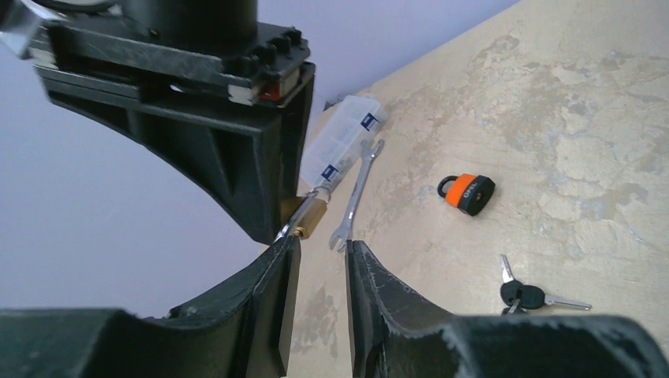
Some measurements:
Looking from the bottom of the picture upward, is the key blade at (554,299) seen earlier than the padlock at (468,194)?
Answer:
yes
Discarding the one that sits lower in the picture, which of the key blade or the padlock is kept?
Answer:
the padlock
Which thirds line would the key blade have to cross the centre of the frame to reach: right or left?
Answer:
left
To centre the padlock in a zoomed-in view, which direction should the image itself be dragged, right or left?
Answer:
left
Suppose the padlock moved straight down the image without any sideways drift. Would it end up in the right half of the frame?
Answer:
yes
